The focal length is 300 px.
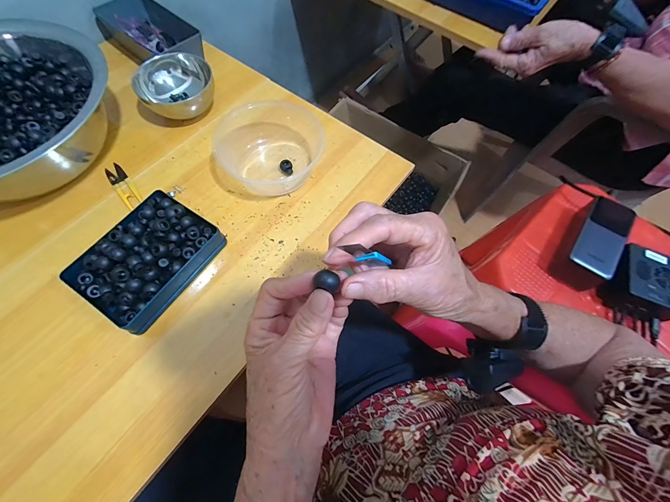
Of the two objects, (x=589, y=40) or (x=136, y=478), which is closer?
(x=136, y=478)

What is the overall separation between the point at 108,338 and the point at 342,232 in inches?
11.98

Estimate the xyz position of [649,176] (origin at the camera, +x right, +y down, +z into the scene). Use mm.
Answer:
(651, -154, 622)

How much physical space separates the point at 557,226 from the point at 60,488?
675 millimetres

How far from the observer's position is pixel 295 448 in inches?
7.78

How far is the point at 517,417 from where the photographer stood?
0.828 feet

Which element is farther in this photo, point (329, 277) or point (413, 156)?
point (413, 156)

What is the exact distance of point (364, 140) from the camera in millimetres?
470

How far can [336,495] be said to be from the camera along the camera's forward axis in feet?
0.879

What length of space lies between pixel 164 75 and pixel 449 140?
101.2 cm

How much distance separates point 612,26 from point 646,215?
3.582 ft

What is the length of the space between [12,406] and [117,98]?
0.446 m

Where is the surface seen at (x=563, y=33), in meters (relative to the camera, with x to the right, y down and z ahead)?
(0.365, -0.349, 0.479)

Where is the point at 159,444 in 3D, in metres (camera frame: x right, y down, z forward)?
(-0.175, 0.193, 0.298)

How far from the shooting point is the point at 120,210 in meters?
0.399

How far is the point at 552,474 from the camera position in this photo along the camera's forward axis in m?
0.208

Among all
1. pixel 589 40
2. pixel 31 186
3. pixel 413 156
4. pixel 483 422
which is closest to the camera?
pixel 483 422

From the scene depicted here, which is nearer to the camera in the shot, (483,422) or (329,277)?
(329,277)

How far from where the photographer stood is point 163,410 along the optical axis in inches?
12.15

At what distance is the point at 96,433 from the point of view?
0.978ft

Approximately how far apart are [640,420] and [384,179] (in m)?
0.355

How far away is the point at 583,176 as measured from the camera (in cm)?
70.2

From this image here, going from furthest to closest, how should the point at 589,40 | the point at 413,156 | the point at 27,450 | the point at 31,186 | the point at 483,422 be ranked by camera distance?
the point at 413,156 > the point at 589,40 > the point at 31,186 > the point at 27,450 > the point at 483,422
